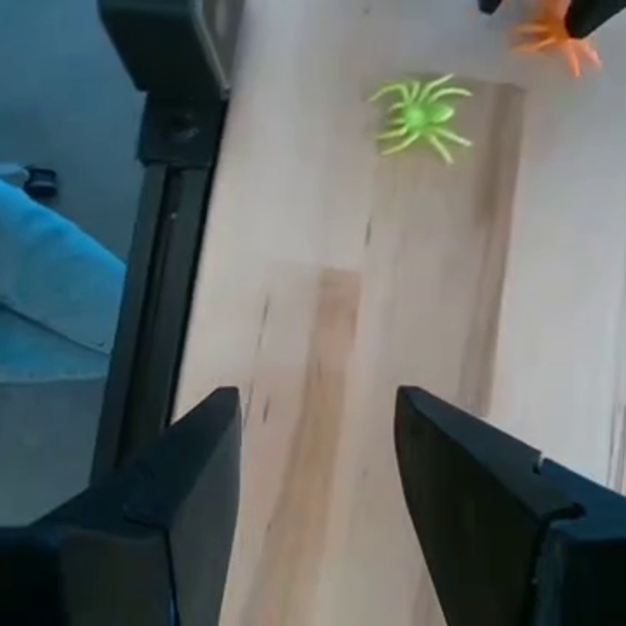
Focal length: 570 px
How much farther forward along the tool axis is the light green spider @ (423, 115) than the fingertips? 4 inches
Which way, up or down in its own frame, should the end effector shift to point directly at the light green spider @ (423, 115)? Up
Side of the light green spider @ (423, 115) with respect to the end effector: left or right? Right
